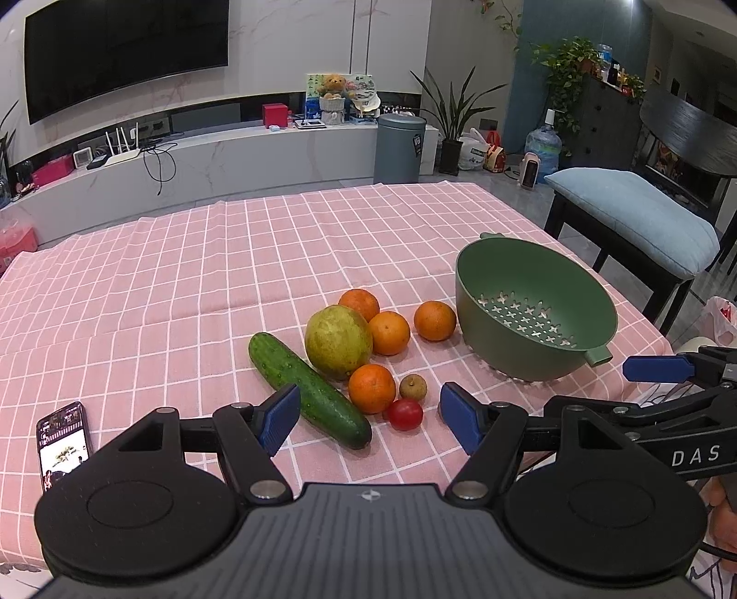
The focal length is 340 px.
How much farther the large green-yellow fruit located at (338, 342) is than the point at (144, 459) from the camera: 0.234 m.
How much farther the worktop located at (184, 286) is than the cucumber located at (308, 390) from the camera: 0.146 m.
How much farther the point at (514, 179) is than the small brown fruit located at (413, 386) from the camera: 1.899 m.
Seen from the camera, of the red tomato located at (406, 413) and the point at (591, 129) the further one is the point at (591, 129).
The photo places the point at (393, 189) at a depth of 0.710 m.
